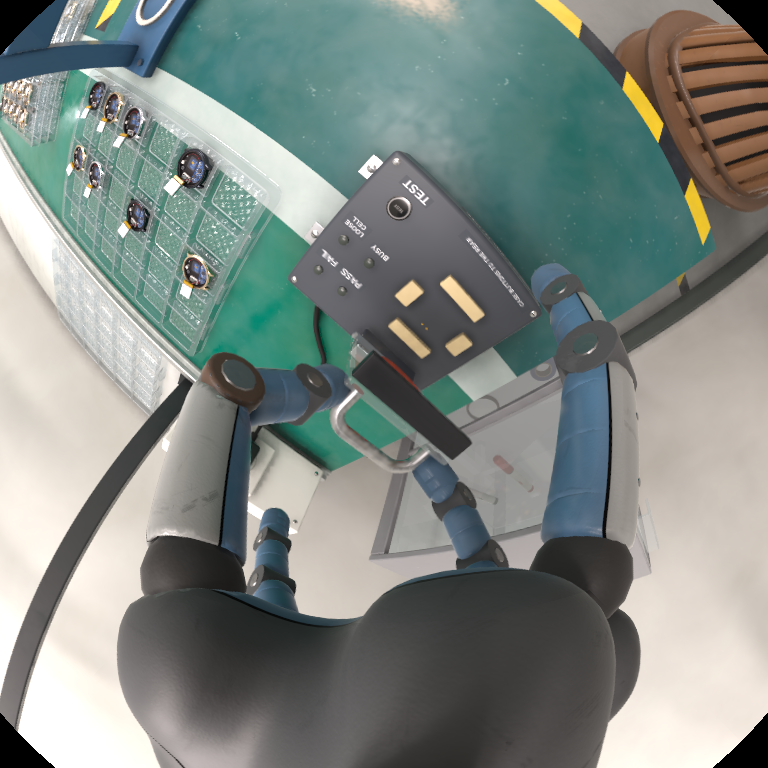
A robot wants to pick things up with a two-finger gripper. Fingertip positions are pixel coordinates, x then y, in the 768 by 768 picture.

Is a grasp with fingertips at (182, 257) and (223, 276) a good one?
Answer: Yes

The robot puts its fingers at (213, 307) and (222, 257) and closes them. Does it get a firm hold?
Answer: No

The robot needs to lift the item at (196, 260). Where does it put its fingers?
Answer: [[194, 295], [202, 245]]

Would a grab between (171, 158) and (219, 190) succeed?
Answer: Yes

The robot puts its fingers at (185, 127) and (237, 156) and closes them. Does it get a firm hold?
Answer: No

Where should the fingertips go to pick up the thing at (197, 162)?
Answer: [[193, 137], [197, 198]]

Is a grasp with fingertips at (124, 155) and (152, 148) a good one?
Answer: No

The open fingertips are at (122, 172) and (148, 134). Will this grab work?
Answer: No

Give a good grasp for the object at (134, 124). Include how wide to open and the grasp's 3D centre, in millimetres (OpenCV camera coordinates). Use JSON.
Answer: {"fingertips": [[135, 153], [141, 97]], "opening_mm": 73, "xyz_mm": [-284, -298, 173]}

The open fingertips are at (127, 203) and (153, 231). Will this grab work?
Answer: Yes

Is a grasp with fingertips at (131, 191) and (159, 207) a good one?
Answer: No

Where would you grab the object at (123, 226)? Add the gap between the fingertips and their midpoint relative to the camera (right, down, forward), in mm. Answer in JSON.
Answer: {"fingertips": [[128, 197], [150, 234]], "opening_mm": 69, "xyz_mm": [-310, -213, 255]}

